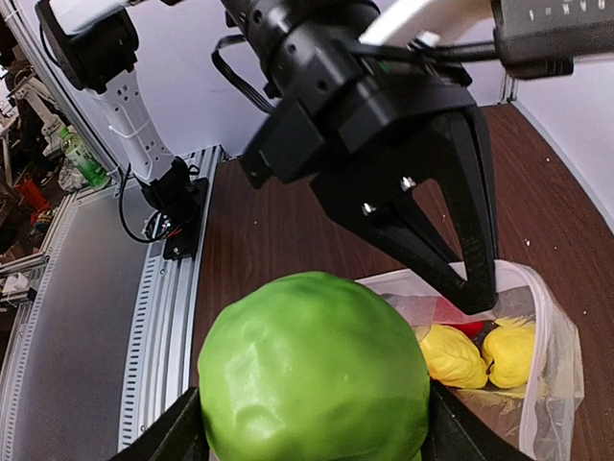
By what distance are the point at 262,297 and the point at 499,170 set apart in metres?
0.565

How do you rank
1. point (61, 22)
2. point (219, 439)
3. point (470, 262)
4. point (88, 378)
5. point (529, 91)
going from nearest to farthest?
point (219, 439)
point (470, 262)
point (61, 22)
point (88, 378)
point (529, 91)

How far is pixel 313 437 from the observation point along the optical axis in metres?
0.067

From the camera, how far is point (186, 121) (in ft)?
2.284

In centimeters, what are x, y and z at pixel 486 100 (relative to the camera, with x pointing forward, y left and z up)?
(67.7, -42.9, 31.2)

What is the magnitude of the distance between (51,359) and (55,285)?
0.644 feet

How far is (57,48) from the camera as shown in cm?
24.4

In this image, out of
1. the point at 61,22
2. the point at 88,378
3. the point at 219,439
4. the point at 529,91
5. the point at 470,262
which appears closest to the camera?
the point at 219,439

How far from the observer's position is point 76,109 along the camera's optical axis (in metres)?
0.597

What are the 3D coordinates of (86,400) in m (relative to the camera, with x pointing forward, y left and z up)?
(0.407, 0.382, -0.292)

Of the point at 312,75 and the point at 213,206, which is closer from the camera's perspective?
the point at 312,75

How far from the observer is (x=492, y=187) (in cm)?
11.3

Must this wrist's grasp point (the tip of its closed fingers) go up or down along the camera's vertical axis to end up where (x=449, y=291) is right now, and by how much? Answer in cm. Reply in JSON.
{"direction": "up", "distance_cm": 2.8}

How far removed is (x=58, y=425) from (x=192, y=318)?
0.352 m

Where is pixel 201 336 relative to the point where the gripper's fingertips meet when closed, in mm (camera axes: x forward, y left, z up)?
(356, 165, -107)

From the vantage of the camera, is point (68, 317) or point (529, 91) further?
point (529, 91)

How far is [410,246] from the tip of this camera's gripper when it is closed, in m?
0.071

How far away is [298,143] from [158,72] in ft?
2.183

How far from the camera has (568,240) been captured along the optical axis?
0.399 metres

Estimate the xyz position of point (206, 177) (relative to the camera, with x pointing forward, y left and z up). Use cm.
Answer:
(68.4, 23.0, 11.1)

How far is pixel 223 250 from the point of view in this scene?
54.3 centimetres

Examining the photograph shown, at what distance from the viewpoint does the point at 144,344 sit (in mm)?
458

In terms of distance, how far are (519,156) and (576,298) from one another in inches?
11.66

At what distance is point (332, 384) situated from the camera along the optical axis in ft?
0.235

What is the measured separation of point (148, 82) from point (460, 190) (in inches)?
28.30

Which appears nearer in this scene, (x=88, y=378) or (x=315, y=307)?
(x=315, y=307)

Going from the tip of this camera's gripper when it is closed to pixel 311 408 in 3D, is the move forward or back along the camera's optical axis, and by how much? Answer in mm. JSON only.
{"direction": "back", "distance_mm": 23}
